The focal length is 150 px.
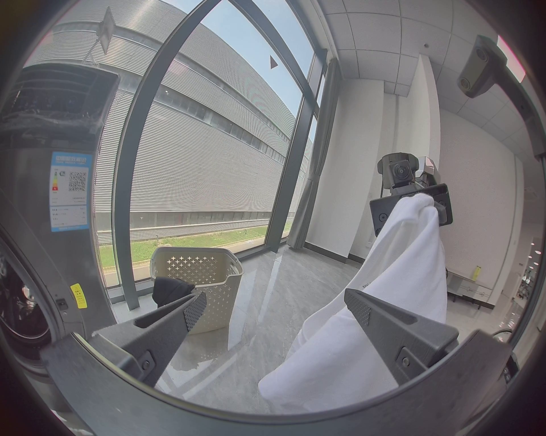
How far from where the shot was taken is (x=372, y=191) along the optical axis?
194.7 centimetres

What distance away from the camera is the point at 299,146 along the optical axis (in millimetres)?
1596

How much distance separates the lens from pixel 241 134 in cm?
97.2

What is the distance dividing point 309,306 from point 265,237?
0.93m

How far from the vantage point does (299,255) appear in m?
1.85

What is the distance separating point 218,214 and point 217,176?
0.27 metres

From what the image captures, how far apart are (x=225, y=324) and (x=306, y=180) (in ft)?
5.91

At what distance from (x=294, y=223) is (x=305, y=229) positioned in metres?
0.19

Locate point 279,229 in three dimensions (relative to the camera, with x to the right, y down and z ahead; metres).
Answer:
(0.080, 0.136, 1.739)

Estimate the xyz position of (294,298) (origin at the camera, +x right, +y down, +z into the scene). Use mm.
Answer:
(154, 566, 960)

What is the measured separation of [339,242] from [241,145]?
176.0cm

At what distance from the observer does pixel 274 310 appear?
79.2cm

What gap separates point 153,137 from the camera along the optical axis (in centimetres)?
51.3

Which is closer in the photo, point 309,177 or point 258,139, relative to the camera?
point 258,139

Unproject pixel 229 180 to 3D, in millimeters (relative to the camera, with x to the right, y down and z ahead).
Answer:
(-310, -273, 1010)

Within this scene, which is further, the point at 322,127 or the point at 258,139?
the point at 322,127

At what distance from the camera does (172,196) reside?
0.69 metres

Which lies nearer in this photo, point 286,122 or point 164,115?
point 164,115

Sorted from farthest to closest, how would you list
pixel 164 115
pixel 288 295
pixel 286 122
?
pixel 286 122 → pixel 288 295 → pixel 164 115

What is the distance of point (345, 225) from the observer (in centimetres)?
192.8

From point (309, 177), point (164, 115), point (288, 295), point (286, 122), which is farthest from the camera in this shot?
point (309, 177)

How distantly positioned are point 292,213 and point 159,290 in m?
1.81

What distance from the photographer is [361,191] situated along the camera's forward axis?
1.81 m
